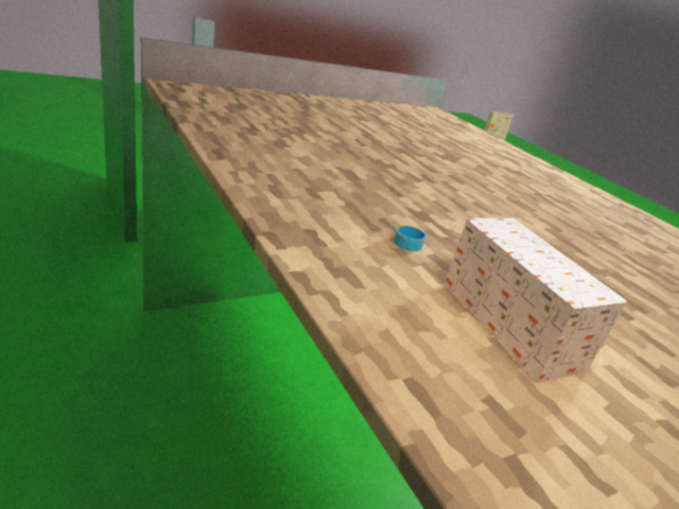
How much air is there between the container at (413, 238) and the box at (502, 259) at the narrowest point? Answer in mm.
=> about 101 millimeters
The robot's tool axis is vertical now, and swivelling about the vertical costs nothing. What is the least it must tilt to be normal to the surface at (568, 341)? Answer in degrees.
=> about 90 deg
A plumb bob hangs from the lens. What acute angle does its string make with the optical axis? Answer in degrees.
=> about 61 deg
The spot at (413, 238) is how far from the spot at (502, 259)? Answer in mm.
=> about 258 millimeters
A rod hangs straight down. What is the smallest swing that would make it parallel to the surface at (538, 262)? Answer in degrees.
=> about 90 deg
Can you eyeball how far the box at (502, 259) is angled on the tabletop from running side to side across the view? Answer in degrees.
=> about 68 deg
